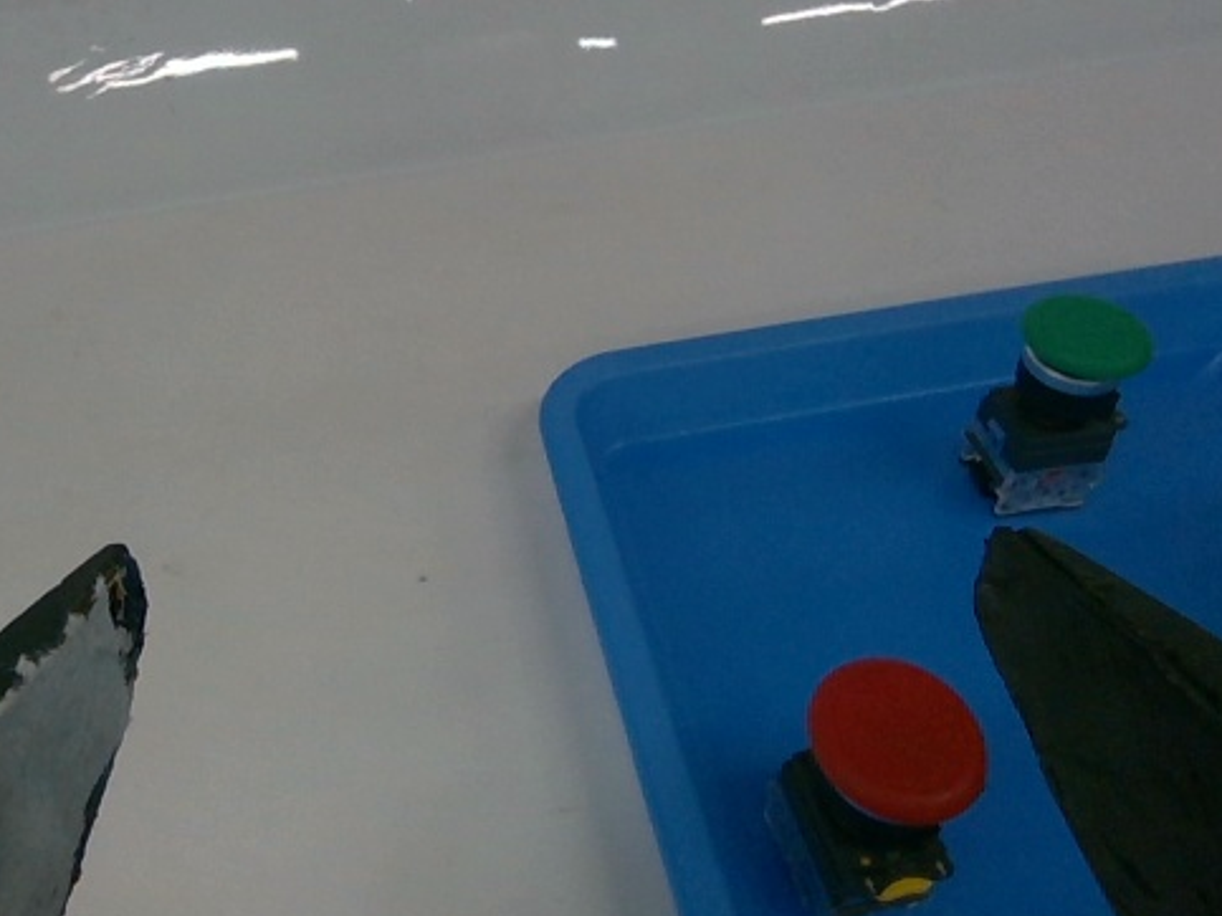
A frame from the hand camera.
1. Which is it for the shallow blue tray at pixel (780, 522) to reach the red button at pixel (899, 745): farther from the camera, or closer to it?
closer
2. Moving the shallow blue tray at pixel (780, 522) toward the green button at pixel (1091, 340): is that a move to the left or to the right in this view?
right
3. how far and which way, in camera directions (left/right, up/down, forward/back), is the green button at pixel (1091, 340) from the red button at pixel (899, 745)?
3.8 inches to the right / 3.6 inches up / 3.6 inches forward
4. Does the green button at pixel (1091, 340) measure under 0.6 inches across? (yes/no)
no
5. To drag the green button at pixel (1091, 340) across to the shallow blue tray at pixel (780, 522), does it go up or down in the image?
down
